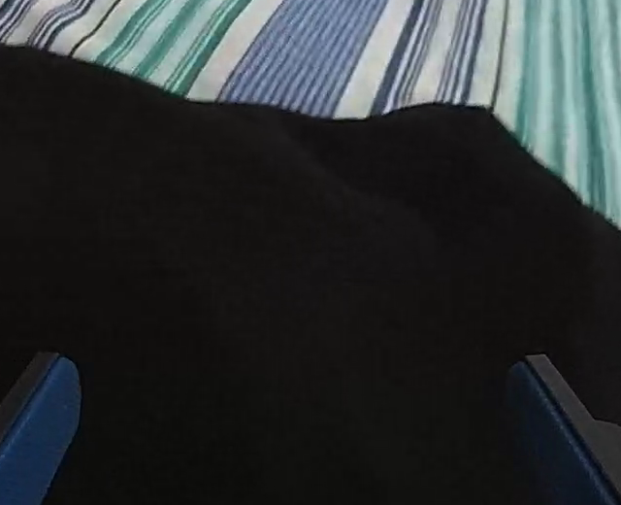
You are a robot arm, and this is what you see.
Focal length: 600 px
In this photo, of the surface at (352, 474) and the surface at (612, 252), the more distant one is the surface at (612, 252).
Seen from the camera, the surface at (194, 249) lies at a depth of 19 cm.
From where the picture was taken, the surface at (511, 155) is about 24 cm away.
Seen from the camera, the surface at (506, 343) lies at a depth of 20 cm.
distance from the surface at (511, 155) to the surface at (612, 252) is roughly 6 cm
The surface at (490, 398) has a depth from the camera of 19 cm.
The camera sees the surface at (178, 196) at a depth of 20 cm.
